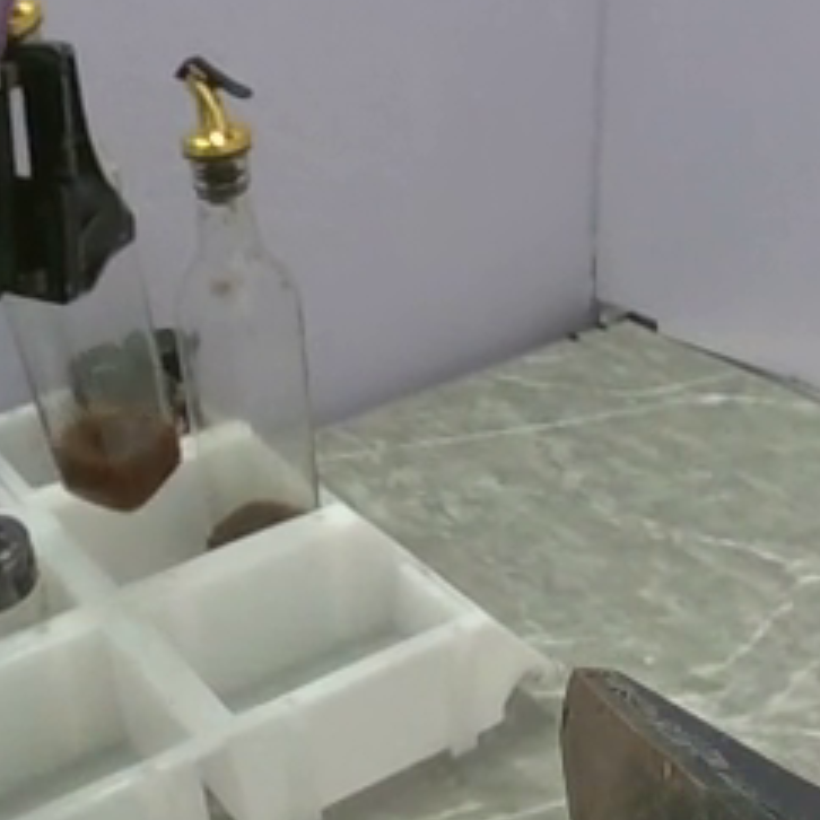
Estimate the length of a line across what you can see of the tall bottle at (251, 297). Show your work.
Physical size ≈ 6.1 cm
Opposite edges: (179, 305), (297, 293)
Size in pixels = √((297 - 179)² + (305 - 293)²) = 119 px
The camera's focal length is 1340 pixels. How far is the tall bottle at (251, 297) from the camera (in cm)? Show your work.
Distance = focal length · physical size / size in pixels = 1340 · 6.1 / 119 = 68.7 cm
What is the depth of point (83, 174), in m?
0.535
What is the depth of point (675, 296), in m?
1.014
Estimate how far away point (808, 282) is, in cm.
89.8
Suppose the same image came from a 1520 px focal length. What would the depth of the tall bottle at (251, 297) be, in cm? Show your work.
Distance = focal length · physical size / size in pixels = 1520 · 6.1 / 119 = 77.9 cm
